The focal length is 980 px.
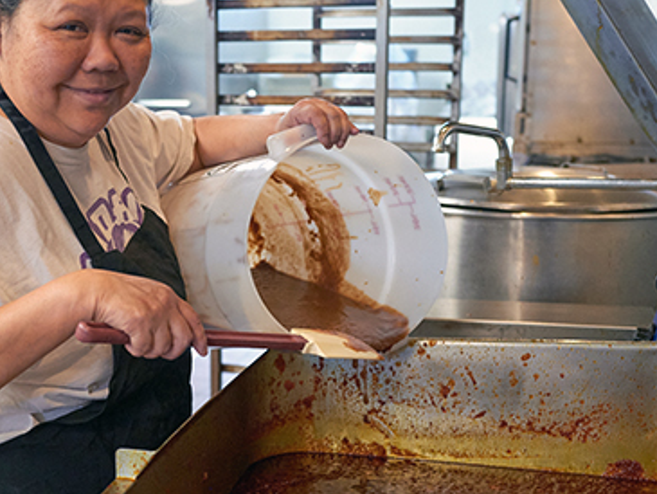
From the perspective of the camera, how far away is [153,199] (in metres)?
1.58

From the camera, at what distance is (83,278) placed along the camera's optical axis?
1.12 metres

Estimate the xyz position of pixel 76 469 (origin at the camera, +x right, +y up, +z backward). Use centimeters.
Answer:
(-36, -32, -137)

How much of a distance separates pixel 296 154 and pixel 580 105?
10.3 ft

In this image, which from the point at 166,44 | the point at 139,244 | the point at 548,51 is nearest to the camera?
the point at 139,244

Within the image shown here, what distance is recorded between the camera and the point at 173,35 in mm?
7174

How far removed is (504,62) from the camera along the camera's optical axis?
655 cm

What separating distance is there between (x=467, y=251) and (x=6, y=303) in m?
1.29

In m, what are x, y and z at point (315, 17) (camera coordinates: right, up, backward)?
(-0.05, 0.84, -3.65)

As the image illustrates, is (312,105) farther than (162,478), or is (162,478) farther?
(312,105)

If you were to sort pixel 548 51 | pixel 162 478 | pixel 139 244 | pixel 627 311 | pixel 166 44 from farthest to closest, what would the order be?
pixel 166 44 > pixel 548 51 > pixel 627 311 > pixel 139 244 > pixel 162 478

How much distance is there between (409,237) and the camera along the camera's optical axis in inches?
63.9

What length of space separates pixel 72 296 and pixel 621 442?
0.88 meters

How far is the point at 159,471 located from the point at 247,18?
24.9 ft

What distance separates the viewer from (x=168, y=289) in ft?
3.76

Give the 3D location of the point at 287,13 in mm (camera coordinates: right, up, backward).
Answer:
(-383, 2100, -9004)

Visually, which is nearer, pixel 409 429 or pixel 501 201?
pixel 409 429

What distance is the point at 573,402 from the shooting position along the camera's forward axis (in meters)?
1.53

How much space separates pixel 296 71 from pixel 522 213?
1.33m

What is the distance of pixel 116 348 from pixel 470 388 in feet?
1.84

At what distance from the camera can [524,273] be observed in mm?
2285

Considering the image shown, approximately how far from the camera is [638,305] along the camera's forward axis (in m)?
2.34
